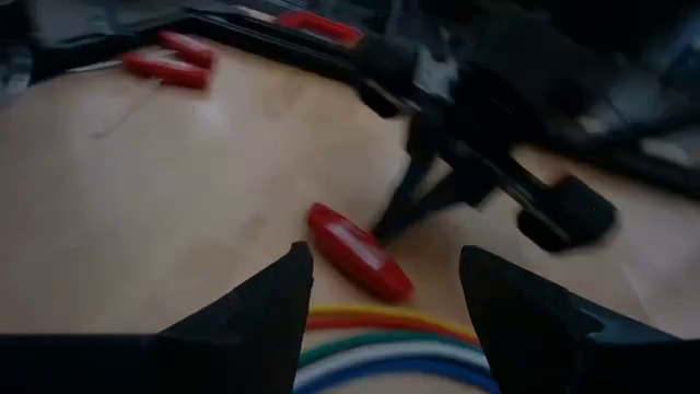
Is the red handle at (358,263) less than 0.084 m out from the lens? (Y/N)
N.
nearer the camera? the spot at (350,37) or the spot at (374,370)
The spot at (374,370) is closest.
Depth reading at the spot at (206,89) in meters?
It's about 0.330 m away.
Judging by depth only, is the spot at (399,359) nearer to the viewer than the spot at (435,256)? (Y/N)
Y.
Which is closest to the camera between the spot at (38,48) and the spot at (346,266)?
I'd say the spot at (346,266).
